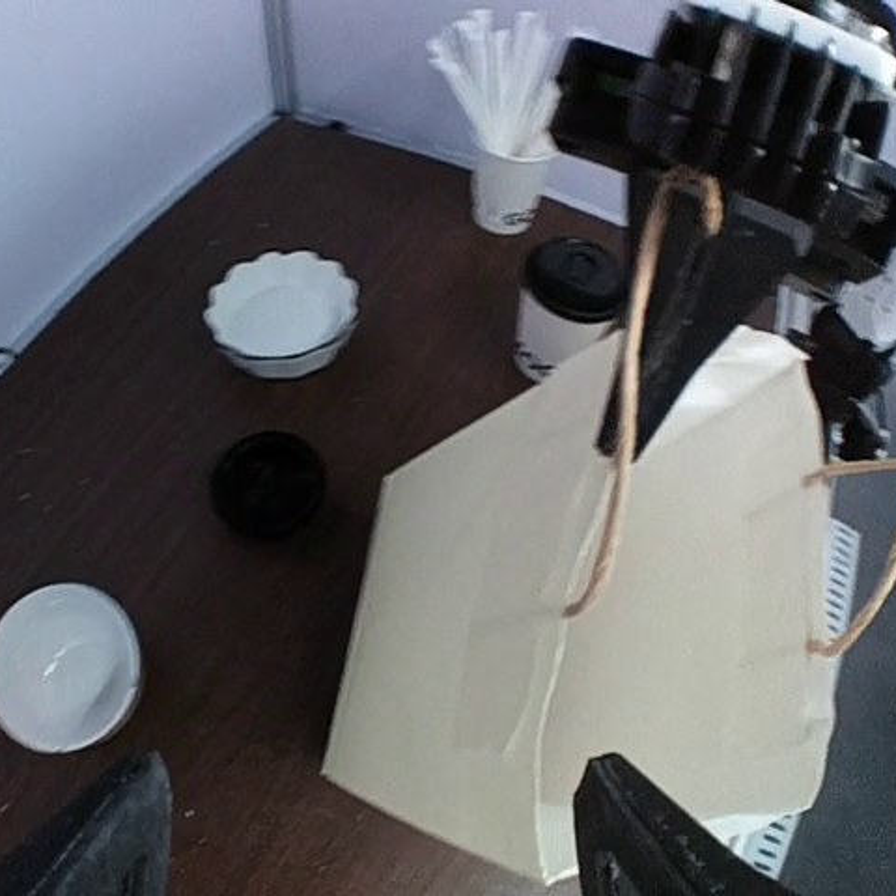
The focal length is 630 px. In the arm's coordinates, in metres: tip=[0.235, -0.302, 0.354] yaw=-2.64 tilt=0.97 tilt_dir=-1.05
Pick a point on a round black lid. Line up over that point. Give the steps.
Round black lid: at (572, 275)
Going straight down, the gripper lands at: (388, 806)
Offset right in the image ≈ 0.146 m
Offset up in the image ≈ 0.358 m
Image right, in the arm's axes = (cos(yaw), sin(yaw)) = (cos(-2.64), sin(-2.64)) = (-0.877, -0.481)
Image up, in the arm's axes = (-sin(yaw), cos(yaw)) = (0.481, -0.877)
Move = offset right × image right + offset up × image up = 0.146 × (-0.877, -0.481) + 0.358 × (0.481, -0.877) = (0.044, -0.384) m
Goal = tip + move = (0.235, -0.302) + (0.044, -0.384) = (0.279, -0.686) m
Distance to move = √(0.044² + (-0.384)²) = 0.387 m
Lined up before the move (within 0.02 m)? 0.387 ≥ 0.02, so no
